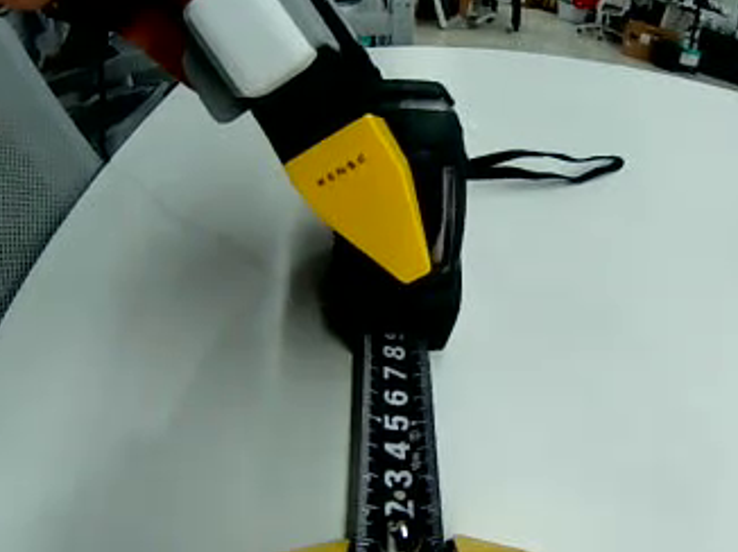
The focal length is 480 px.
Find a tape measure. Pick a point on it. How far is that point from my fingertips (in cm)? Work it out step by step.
Where the fingertips would meet: pixel (420, 533), depth ≈ 12.5 cm
Tape measure: pixel (395, 519), depth ≈ 11.8 cm
Forward = object depth - fingertip depth = 11.8 - 12.5 = -0.7 cm
Right of the fingertips ≈ -0.7 cm
Down from the fingertips ≈ -0.8 cm
Straight-line distance = √(forward² + right² + down²) = √((-0.7)² + (-0.7)² + (-0.8)²) = 1.3 cm
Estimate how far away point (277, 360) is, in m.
0.179
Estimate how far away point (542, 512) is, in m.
0.139
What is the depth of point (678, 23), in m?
3.257
